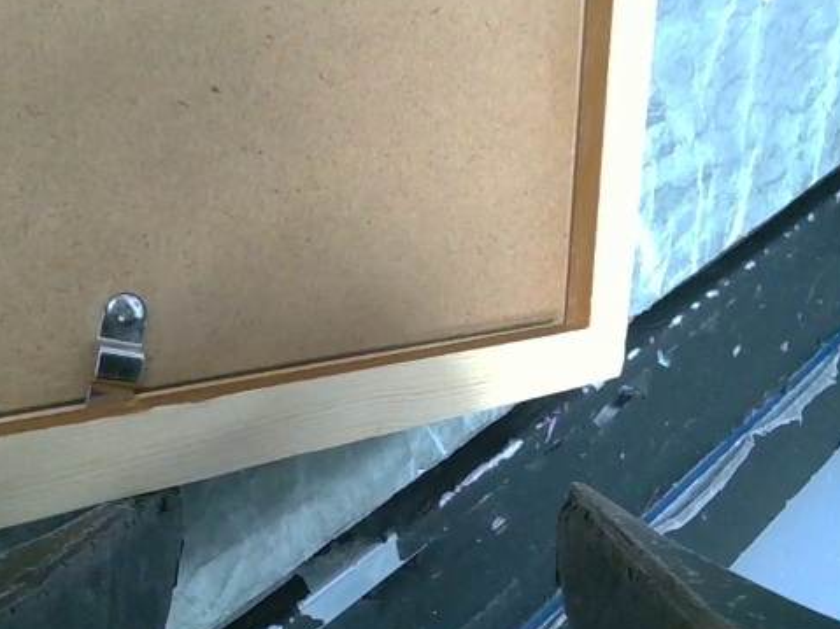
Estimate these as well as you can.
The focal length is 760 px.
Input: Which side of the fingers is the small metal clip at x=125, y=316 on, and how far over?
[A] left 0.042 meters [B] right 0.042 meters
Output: A
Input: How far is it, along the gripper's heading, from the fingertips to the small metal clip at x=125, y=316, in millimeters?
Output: 14 millimeters
